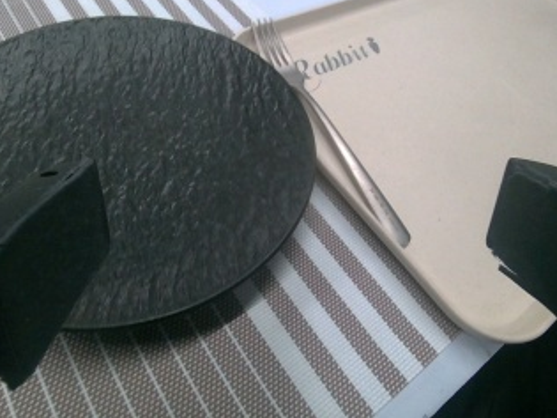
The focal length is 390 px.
- What distance separates the beige rabbit tray at (473,110) from the camera? Reply in plain English.
- Depth: 29.1cm.
- What distance separates the silver fork at (333,140) from the camera? Reply in plain English.
- Depth: 24.8cm.
- What distance separates the surface at (92,310) from the camera? Reply in plain English.
- Depth: 15.6cm.
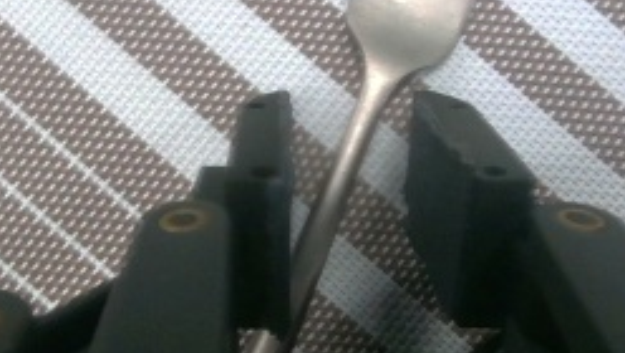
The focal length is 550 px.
- What distance separates the brown-and-white striped woven placemat at (34,51) from the camera? Reply in plain English.
- Depth: 11.0cm.
- What distance separates the slim silver metal fork at (359,127) from the camera? Reply in plain English.
- Depth: 10.8cm.
- What distance separates the surface at (560,86) from the camera? Reply in plain English.
- Depth: 10.9cm.
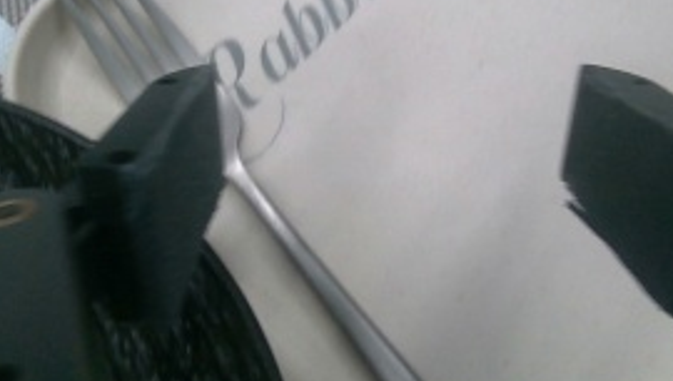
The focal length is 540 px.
- What distance separates the metal fork at (327,282) from the camera? Reply in plain English.
- Depth: 15.0cm.
- What distance separates the beige tray at (529,6) from the camera? Reply in plain English.
- Depth: 17.2cm.
- What distance separates the surface at (168,98) from the camera? Reply in plain English.
- Depth: 9.3cm.
